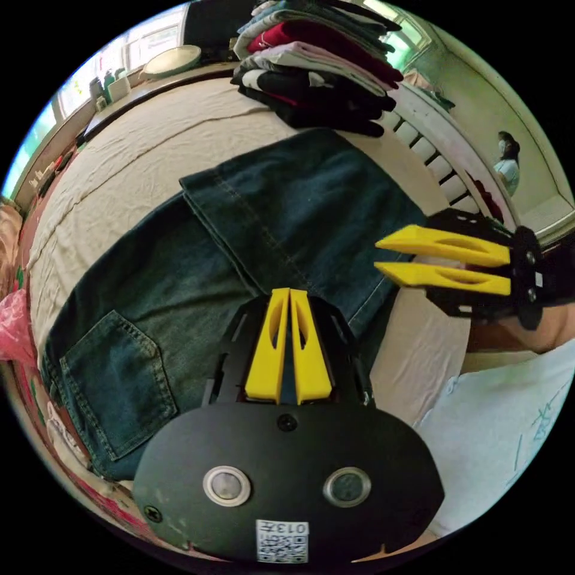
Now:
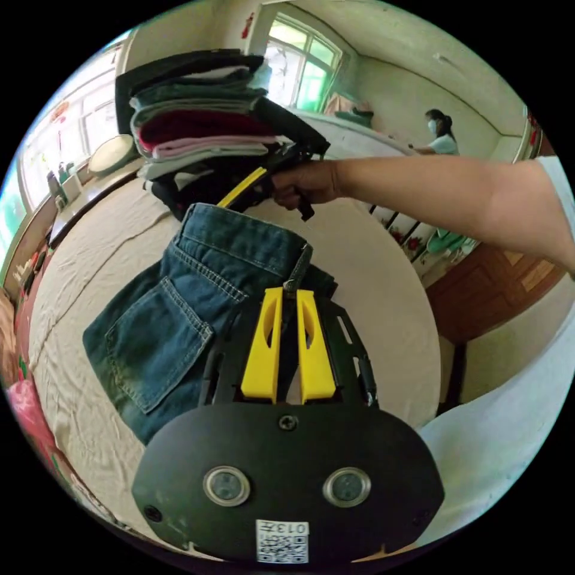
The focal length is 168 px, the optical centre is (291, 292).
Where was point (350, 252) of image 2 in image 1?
[431, 211]
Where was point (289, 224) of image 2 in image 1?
[387, 164]
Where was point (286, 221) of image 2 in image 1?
[384, 160]
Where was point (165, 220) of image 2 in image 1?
[259, 113]
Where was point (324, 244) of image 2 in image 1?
[414, 194]
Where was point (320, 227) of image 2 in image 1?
[411, 180]
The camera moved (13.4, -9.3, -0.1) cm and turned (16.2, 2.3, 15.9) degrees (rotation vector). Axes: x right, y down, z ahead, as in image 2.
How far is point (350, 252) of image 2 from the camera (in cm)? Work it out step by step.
Match in image 1: (431, 211)
Lens distortion: too large to triangulate
Estimated depth ≈ 34.8 cm
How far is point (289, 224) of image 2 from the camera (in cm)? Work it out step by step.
Match in image 1: (387, 164)
Lens distortion: too large to triangulate
Estimated depth ≈ 36.0 cm
